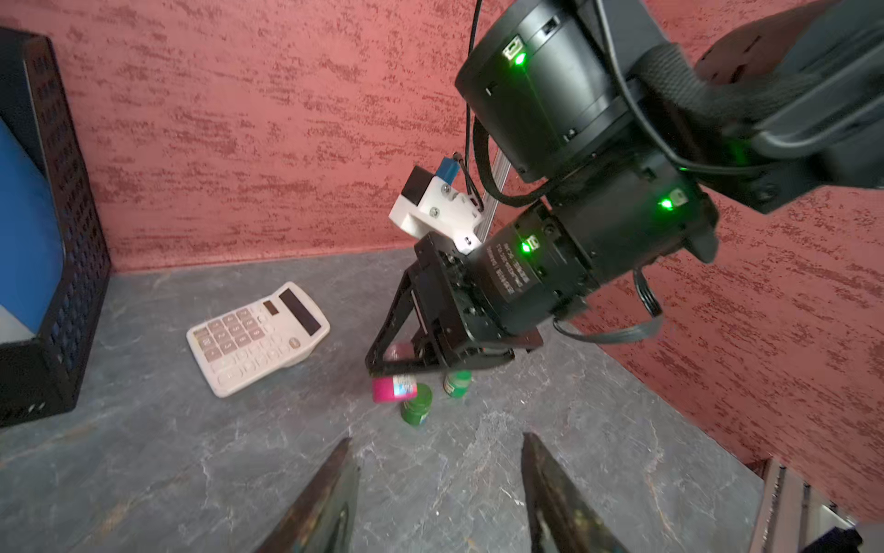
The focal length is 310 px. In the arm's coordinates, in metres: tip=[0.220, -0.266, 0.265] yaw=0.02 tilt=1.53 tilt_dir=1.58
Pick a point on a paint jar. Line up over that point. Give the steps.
Paint jar: at (393, 389)
Spot straight below the gripper: below the picture
Offset right in the picture ≈ -0.010 m
Offset up in the picture ≈ 0.086 m
Picture right, in the arm's axes = (cos(yaw), sin(yaw)) = (cos(0.02), sin(0.02)) = (1.000, 0.020)
Picture up, in the arm's axes = (-sin(yaw), cos(yaw)) = (-0.020, 1.000)
Move = offset right × picture right + offset up × picture up = -0.010 × (1.000, 0.020) + 0.086 × (-0.020, 1.000) = (-0.012, 0.086) m
Target = tip + move = (0.220, -0.266) + (-0.012, 0.086) = (0.208, -0.180) m
Distance to move = √((-0.012)² + 0.086²) = 0.087 m
Lined up before moving (within 0.02 m)? 0.087 ≥ 0.02, so no
